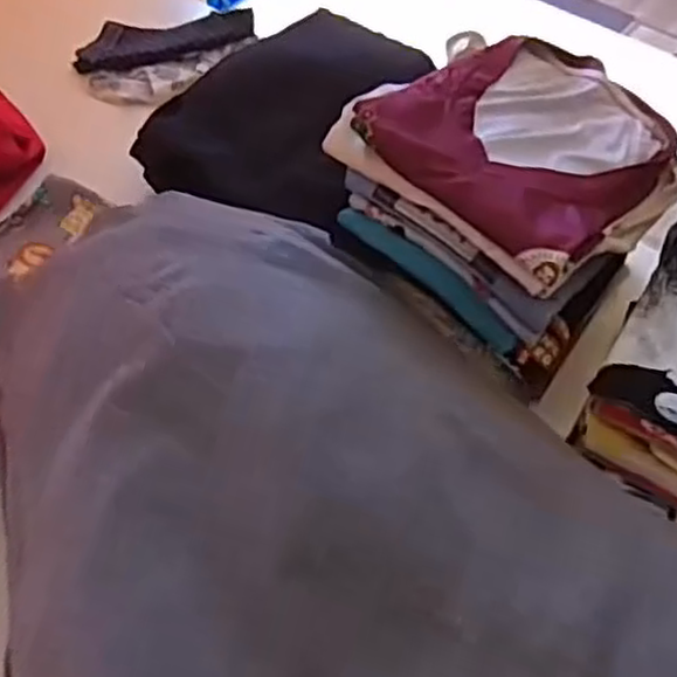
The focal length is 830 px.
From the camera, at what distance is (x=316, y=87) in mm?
832

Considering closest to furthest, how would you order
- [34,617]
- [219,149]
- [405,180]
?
[34,617] → [405,180] → [219,149]

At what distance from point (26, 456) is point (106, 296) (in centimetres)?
12.5

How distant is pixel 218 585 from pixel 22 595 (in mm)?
109

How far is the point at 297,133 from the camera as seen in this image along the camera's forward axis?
2.689ft

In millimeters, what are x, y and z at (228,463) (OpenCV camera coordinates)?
(-67, 72, 509)

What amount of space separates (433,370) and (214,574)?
0.209 m

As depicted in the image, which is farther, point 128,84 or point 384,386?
point 128,84

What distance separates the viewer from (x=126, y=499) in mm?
487

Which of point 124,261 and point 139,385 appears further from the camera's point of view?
point 124,261

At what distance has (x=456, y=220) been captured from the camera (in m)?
0.633

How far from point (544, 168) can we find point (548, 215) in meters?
0.044

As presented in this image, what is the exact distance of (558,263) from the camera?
0.590 m

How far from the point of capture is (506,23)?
89.15 inches

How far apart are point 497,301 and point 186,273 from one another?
0.239 metres

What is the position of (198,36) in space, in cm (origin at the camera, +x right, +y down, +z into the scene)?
(-17.8, -38.4, 100.8)

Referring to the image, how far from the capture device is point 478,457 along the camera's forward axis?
54.4 centimetres

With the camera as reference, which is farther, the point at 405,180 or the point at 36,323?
the point at 405,180

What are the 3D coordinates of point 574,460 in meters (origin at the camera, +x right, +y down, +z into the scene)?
(0.157, 0.078, 0.583)

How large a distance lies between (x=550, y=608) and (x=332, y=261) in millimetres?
291

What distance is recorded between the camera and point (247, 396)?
1.763 ft

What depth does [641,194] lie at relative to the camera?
674mm

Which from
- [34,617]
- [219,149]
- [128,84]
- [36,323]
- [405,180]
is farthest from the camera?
[128,84]
